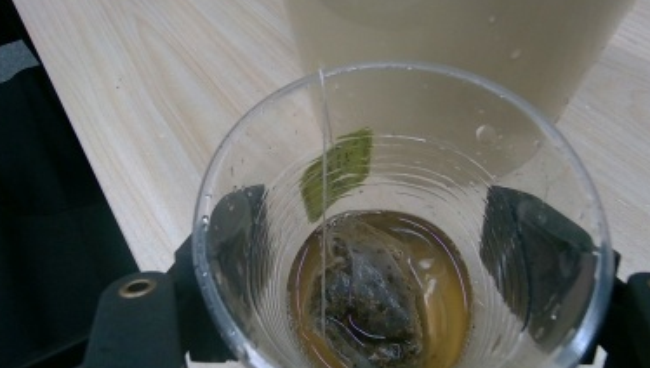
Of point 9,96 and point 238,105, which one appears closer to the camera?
point 238,105

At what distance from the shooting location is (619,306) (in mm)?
63

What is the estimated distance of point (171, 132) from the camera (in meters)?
0.208

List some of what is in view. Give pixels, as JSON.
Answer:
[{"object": "green tag", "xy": [339, 169]}, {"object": "wet tea bag", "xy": [369, 297]}, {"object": "clear plastic cup", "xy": [400, 230]}]

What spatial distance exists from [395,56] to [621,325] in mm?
76

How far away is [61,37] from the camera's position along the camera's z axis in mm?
267

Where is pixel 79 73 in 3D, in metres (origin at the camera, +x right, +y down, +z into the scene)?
(-0.154, -0.069, 0.243)

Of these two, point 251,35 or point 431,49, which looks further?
point 251,35

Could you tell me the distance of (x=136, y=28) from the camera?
0.268 meters

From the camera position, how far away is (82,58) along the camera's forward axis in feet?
0.828

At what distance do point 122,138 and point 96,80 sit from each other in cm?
5.7

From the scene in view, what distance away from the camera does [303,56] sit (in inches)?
6.64

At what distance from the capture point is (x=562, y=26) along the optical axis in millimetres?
101

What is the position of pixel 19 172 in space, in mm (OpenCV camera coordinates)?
(-220, -8, 282)

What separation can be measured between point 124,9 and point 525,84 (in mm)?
288

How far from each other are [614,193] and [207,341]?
0.601 ft

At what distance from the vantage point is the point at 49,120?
314 millimetres

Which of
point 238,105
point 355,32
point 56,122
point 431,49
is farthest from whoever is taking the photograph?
point 56,122
